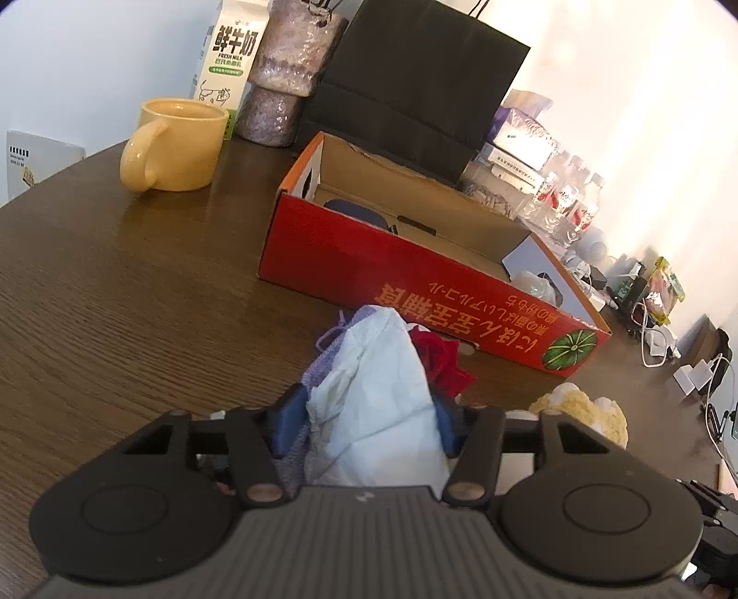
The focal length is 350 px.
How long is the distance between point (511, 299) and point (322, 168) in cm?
28.5

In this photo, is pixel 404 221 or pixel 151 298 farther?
pixel 404 221

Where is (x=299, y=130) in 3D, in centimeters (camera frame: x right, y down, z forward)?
(-10.4, -27.4, 47.4)

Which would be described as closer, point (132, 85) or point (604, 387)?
point (604, 387)

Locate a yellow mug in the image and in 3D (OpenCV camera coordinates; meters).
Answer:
(175, 143), at (-0.172, -0.149, 0.251)

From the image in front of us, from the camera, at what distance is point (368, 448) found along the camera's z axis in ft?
0.35

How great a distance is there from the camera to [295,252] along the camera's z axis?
22.7 centimetres

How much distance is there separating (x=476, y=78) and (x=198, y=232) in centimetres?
43.2

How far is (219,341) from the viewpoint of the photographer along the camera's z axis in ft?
0.62

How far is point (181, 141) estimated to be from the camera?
25.3 centimetres

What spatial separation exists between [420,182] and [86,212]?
379 millimetres

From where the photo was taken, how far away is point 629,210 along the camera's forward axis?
610 millimetres

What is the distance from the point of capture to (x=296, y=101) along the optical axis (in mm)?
458

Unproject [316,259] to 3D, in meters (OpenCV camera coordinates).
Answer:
(-0.034, -0.033, 0.231)

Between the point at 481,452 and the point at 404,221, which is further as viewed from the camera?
the point at 404,221

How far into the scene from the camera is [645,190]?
0.57 meters

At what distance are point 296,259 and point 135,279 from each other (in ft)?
0.38

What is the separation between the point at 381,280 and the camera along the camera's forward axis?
24.1 cm

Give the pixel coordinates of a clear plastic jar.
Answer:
[486, 188]
